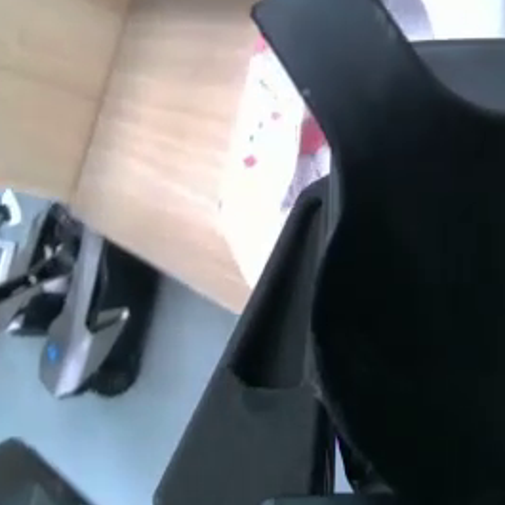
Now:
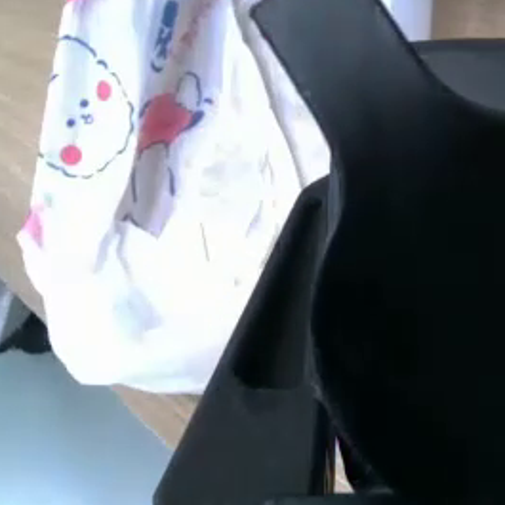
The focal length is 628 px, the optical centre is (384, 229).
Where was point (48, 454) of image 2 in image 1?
[119, 492]
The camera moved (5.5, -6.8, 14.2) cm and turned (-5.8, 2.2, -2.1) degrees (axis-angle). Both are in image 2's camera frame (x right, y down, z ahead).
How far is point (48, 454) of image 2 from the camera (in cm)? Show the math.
Match in image 1: (119, 492)
Lens distortion: small
Corrected for the turn = (119, 492) rotated by (5.8, -2.2, 2.1) degrees = (92, 414)
Parallax in x = 92 - 48 = 44 px
Pixels from centre = 92 - 384 = -292 px
Depth = (focal length * move right - pixels from centre * move ahead) / parallax = (628 * 5.5 - (-292) * 14.2) / 44 = (3454 - (-4146.4)) / 44 = 7600.4 / 44 = 172.7 cm
